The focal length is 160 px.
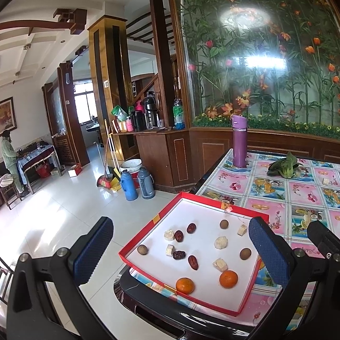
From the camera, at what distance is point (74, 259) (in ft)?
0.197

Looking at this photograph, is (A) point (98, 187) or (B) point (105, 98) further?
(A) point (98, 187)

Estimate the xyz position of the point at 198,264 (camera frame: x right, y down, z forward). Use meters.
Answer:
(0.053, 0.187, 0.276)

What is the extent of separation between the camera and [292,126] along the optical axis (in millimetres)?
1109

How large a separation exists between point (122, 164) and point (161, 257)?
6.245ft

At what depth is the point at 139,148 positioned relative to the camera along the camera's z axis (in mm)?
1868

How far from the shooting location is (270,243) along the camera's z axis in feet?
0.234

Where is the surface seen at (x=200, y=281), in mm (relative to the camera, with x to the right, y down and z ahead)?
(53, 207, 243)

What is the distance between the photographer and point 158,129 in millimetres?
1724

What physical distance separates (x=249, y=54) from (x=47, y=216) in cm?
302.7

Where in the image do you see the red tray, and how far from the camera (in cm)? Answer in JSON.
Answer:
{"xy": [156, 218], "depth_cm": 38.8}

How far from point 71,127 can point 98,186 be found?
173.1cm

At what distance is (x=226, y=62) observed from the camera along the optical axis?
118.0 cm

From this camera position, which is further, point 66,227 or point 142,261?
point 66,227

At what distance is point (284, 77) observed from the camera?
975 millimetres

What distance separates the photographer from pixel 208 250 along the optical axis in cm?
30.8

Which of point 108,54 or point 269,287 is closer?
point 269,287

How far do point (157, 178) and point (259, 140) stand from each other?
3.964ft
